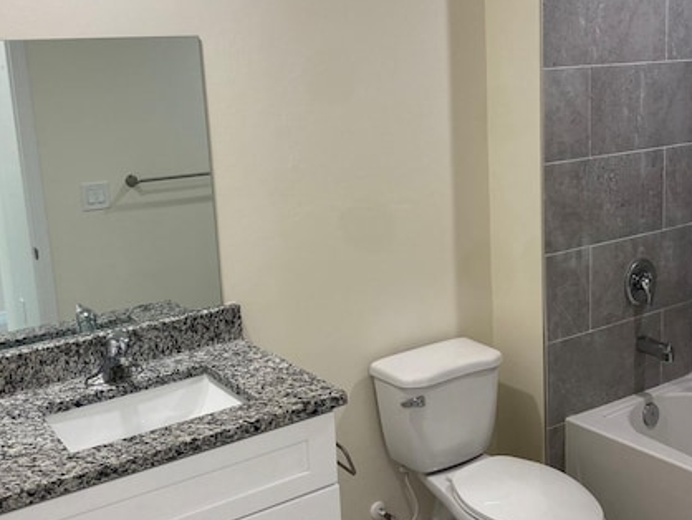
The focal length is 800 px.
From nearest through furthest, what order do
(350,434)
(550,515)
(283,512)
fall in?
(283,512), (550,515), (350,434)

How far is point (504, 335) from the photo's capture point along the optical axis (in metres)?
2.84

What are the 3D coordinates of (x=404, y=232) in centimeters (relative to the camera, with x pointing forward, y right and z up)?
(259, 19, 9)

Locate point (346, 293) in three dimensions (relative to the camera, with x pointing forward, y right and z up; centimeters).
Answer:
(251, 0, -11)

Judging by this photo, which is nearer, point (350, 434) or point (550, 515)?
point (550, 515)

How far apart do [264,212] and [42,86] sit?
693 millimetres

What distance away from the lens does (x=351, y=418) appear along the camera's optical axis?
2.60m

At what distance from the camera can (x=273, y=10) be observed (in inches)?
87.5

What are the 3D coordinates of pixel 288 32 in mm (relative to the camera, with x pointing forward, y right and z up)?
(2256, -163, 649)

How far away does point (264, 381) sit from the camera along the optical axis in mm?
1955

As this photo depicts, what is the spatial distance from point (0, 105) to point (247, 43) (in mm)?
674

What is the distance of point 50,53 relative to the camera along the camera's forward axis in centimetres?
193

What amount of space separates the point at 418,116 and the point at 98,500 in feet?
4.99

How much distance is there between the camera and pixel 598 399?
2.85 m

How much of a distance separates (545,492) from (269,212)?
1117mm

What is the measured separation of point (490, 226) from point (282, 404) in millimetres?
1256

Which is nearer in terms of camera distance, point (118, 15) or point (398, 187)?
point (118, 15)

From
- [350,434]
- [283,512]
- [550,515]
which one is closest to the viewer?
[283,512]

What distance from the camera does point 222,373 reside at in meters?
2.03

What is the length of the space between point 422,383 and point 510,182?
75 cm

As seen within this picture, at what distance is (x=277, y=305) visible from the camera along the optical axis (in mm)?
2380

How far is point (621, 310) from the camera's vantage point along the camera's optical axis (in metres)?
2.85

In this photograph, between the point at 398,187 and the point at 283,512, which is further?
the point at 398,187
